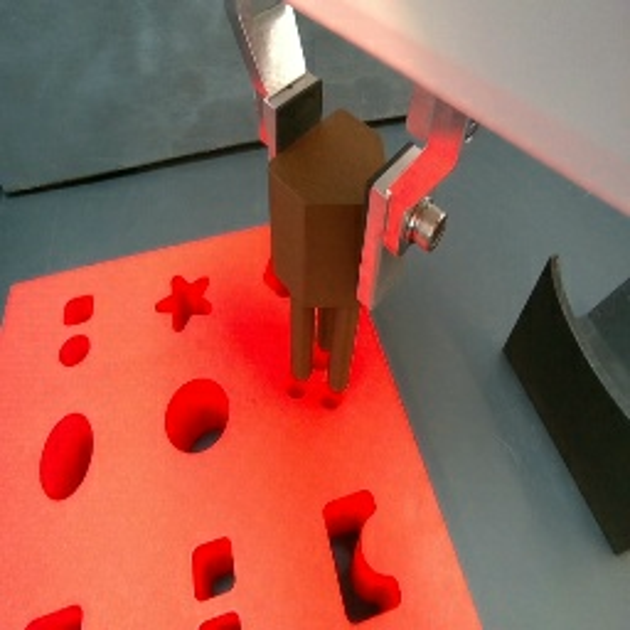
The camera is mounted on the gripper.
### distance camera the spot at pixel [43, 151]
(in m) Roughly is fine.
0.38 m.

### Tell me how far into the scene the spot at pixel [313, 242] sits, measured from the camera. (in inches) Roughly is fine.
5 in.

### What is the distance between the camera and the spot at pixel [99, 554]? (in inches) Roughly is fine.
7 in.

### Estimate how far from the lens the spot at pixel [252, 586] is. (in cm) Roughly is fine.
17 cm.

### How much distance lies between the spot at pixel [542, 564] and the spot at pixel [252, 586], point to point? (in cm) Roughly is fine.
17 cm.

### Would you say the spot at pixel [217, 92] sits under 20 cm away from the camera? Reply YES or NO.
NO.

